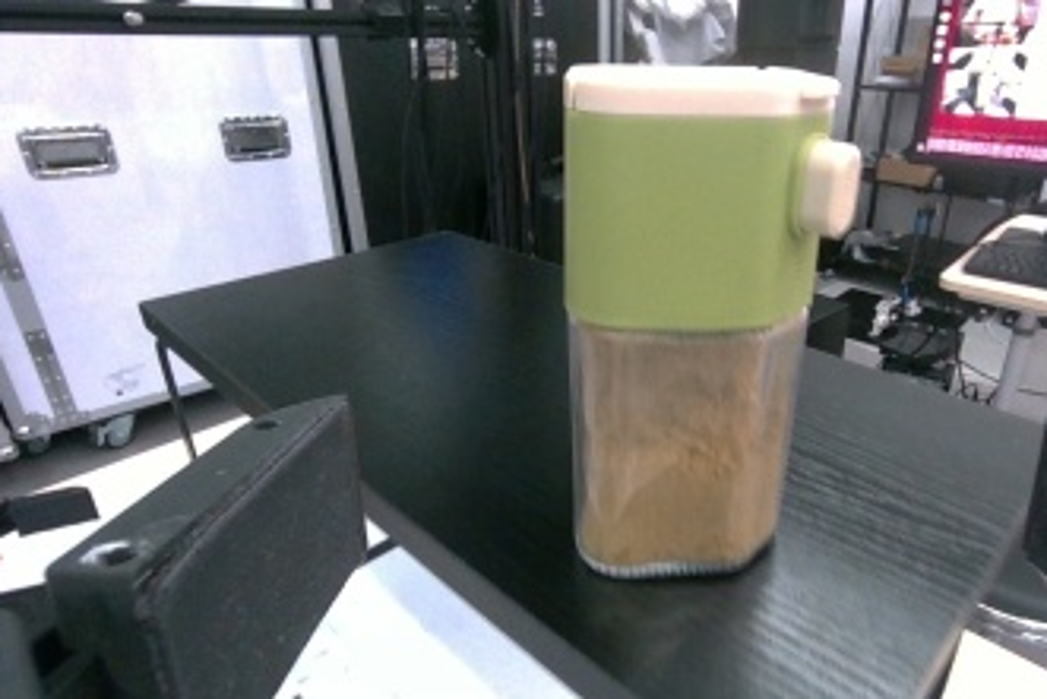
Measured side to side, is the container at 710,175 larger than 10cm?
No
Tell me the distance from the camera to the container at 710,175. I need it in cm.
13.8cm
